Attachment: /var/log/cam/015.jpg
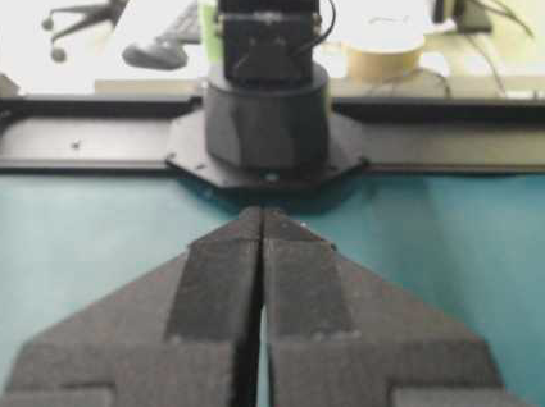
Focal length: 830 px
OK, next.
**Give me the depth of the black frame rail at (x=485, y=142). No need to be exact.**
around 76 cm

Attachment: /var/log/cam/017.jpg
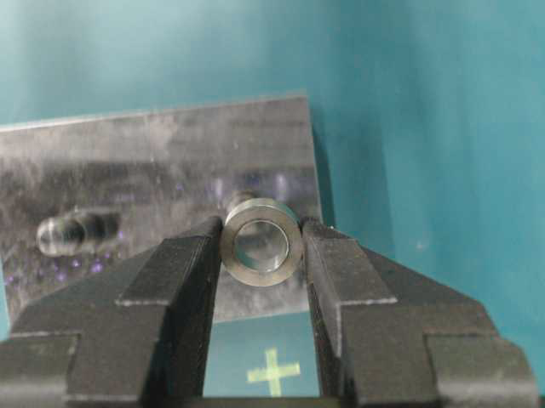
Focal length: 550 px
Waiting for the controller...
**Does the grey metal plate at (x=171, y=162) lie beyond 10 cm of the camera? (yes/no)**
yes

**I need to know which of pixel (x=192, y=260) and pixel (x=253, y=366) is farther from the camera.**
pixel (x=253, y=366)

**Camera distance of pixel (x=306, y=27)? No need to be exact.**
around 28 cm

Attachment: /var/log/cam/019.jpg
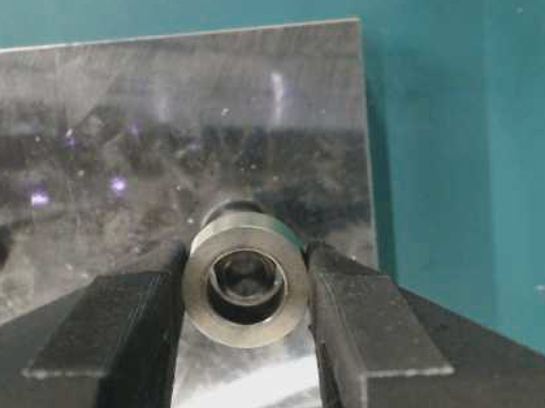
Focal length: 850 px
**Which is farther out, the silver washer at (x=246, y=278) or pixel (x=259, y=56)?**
pixel (x=259, y=56)

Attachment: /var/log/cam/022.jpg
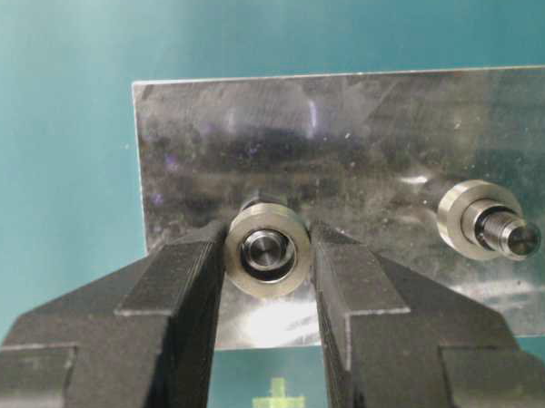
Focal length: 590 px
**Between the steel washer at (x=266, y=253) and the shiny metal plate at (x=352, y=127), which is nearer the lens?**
the steel washer

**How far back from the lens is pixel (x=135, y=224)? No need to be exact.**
around 24 cm

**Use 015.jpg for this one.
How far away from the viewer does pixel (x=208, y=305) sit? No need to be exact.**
around 11 cm

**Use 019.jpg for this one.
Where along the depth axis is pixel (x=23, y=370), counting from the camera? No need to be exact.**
around 9 cm

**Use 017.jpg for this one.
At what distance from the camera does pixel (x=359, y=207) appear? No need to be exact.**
around 28 cm

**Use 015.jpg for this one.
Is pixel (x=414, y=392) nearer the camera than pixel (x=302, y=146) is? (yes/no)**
yes

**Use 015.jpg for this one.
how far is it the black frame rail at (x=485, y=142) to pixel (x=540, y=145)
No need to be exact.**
around 5 cm

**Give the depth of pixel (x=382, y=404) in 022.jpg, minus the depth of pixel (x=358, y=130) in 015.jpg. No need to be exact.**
-66 cm

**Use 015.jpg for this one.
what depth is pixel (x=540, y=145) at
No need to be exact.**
around 76 cm

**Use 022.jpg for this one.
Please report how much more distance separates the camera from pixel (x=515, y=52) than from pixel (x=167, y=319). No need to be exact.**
around 14 cm

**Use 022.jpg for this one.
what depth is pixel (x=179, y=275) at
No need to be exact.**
around 11 cm

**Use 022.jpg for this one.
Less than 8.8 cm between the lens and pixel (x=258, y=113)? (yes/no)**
no

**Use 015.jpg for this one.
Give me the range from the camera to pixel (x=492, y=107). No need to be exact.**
around 80 cm

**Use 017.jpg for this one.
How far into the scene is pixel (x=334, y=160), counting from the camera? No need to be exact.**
around 28 cm

